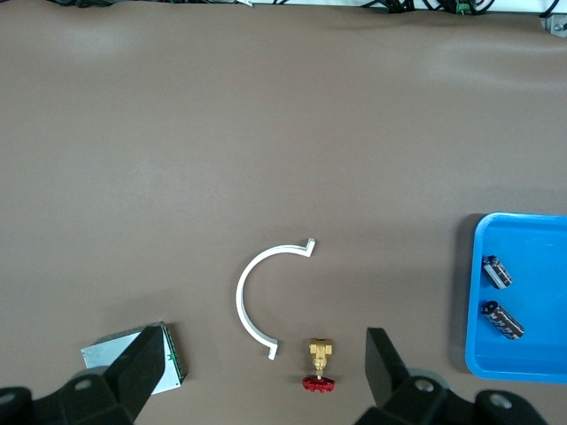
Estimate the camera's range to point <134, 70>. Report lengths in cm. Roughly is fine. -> That's 55 centimetres.
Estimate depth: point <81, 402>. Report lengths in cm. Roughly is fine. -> Point <81, 402> sits about 10 centimetres away.
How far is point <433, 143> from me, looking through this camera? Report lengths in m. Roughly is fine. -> The depth is 0.55 metres.
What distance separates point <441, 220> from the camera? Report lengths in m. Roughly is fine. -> Roughly 0.56 metres from the viewpoint.
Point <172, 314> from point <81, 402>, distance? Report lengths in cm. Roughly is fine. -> 49 centimetres
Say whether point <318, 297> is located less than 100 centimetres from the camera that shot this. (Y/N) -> Y.
